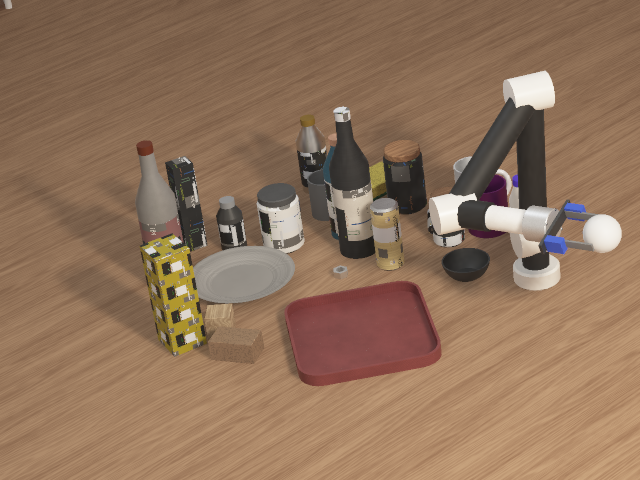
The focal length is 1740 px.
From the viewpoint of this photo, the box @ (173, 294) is 3.09 m away.
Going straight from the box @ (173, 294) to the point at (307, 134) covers 0.61 m.
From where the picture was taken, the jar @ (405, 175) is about 3.44 m away.
